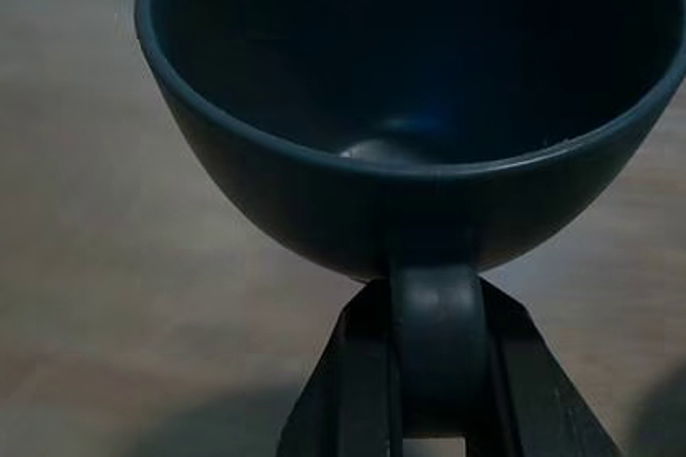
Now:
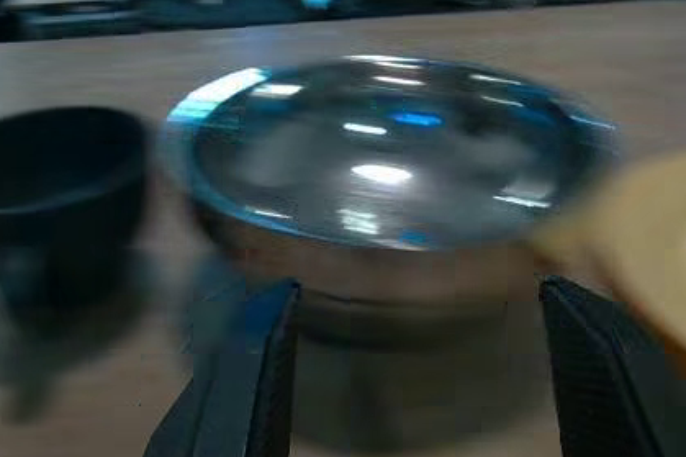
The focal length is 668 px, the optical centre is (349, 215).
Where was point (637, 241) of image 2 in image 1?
out of view
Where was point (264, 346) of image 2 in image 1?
on the gripper
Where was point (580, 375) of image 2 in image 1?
on the gripper
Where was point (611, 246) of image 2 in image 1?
out of view
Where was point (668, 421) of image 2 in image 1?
on the gripper
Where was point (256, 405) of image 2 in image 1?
on the gripper
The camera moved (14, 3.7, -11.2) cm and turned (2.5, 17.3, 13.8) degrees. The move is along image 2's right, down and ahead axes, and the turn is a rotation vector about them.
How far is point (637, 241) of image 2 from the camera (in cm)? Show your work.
Same point in image 1: out of view, so can't triangulate
Estimated depth ≈ 26.6 cm
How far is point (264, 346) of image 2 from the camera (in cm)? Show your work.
Same point in image 1: it moves with the camera, so can't triangulate
Estimated depth ≈ 8.2 cm
